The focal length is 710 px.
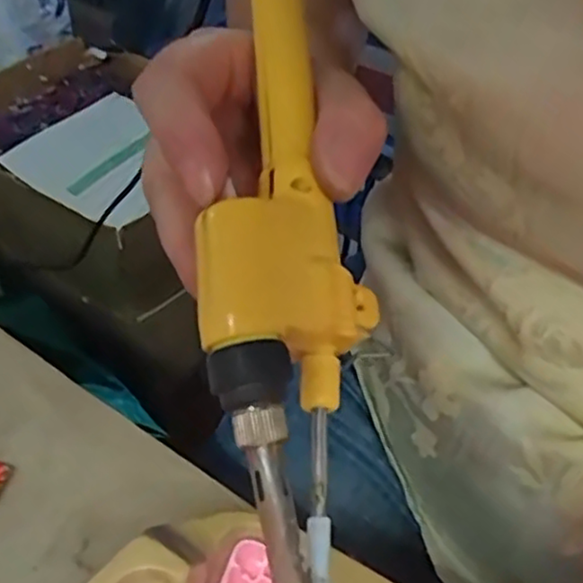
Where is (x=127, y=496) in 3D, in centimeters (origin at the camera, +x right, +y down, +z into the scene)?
(-6.6, 8.2, 28.1)

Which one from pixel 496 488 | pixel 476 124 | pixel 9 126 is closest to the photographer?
pixel 476 124

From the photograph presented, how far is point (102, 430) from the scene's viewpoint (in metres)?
0.301

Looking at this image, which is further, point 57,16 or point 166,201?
point 57,16

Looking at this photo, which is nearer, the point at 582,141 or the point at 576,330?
the point at 582,141

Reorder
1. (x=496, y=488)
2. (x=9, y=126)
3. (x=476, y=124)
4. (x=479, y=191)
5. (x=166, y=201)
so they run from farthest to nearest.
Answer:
(x=9, y=126) → (x=496, y=488) → (x=479, y=191) → (x=476, y=124) → (x=166, y=201)

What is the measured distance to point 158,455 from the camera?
0.966 ft

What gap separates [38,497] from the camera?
28.0 cm

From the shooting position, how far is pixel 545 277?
0.265 meters

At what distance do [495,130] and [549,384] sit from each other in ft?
0.353

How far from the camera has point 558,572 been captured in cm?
28.4

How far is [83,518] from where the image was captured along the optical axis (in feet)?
0.900

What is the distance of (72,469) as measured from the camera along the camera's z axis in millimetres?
290

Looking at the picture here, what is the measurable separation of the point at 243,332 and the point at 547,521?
0.185 meters

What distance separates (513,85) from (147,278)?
574 millimetres

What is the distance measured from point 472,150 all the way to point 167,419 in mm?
671

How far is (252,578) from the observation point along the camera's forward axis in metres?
0.232

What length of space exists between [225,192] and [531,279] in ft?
0.465

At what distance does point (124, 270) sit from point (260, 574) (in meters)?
0.528

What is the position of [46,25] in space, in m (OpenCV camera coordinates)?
(-0.305, -0.330, 0.899)

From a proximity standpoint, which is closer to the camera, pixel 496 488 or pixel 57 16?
pixel 496 488

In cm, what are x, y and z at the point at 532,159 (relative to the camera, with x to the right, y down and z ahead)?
(7.2, -3.9, 21.5)

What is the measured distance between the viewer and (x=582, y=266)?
0.239m
